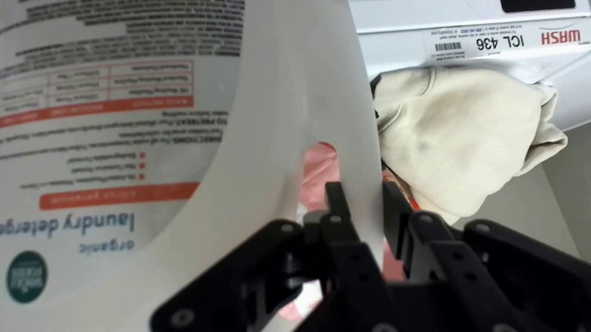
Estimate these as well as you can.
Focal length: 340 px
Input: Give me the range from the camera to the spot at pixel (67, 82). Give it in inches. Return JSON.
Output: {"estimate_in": 4.7}
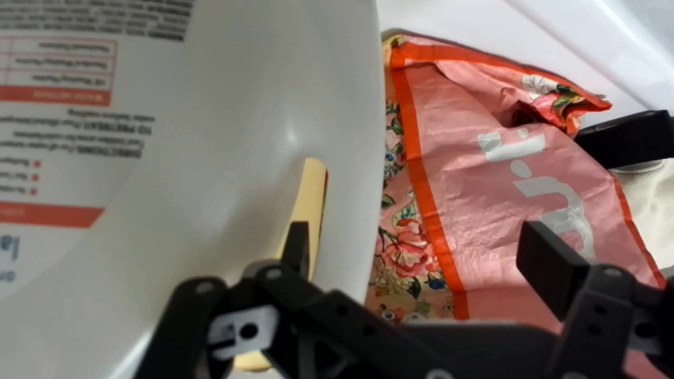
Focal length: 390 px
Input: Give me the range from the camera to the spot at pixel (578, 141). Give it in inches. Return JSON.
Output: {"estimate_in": 14.9}
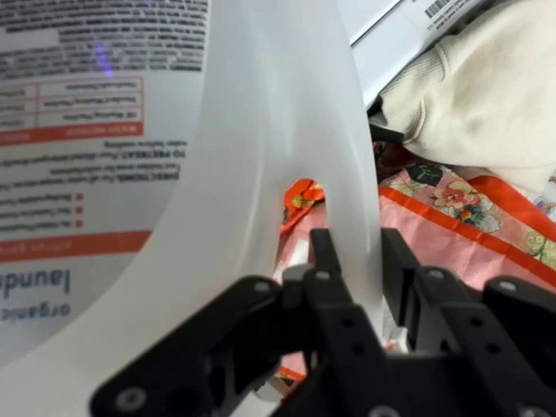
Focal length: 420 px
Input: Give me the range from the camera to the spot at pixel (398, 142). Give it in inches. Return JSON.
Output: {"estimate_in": 13.4}
